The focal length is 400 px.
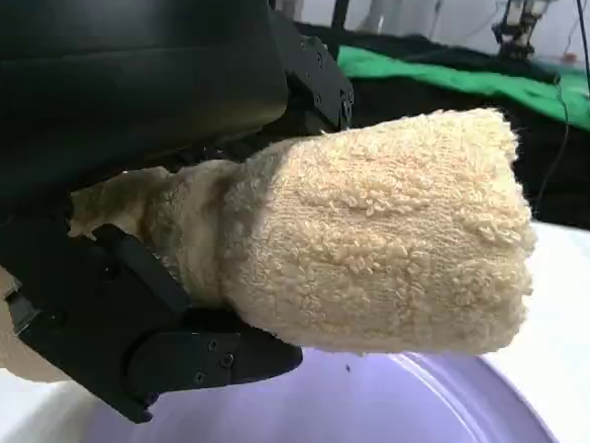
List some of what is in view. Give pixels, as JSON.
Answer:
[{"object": "towel", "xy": [380, 239]}]

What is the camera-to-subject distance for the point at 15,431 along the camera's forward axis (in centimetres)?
17.4

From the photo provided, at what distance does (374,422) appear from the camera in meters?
0.194

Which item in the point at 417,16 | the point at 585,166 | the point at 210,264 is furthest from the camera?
the point at 417,16

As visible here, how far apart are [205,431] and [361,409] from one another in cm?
7.6

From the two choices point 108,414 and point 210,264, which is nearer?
point 210,264

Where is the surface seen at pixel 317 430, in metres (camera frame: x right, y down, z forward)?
(0.011, 0.099, 0.187)

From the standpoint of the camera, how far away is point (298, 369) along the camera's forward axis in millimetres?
218

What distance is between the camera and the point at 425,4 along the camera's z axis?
1.501 meters

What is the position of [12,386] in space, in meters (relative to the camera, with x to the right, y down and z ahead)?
(-0.138, 0.081, 0.193)

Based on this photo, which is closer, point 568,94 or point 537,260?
point 537,260

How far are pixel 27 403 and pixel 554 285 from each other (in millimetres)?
366

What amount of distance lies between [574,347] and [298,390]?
0.189m

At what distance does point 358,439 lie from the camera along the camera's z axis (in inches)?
7.30

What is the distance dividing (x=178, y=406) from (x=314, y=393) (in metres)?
0.068

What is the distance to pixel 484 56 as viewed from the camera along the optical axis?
0.949 metres

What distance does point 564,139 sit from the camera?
625 mm

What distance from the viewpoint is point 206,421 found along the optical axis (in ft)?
0.601
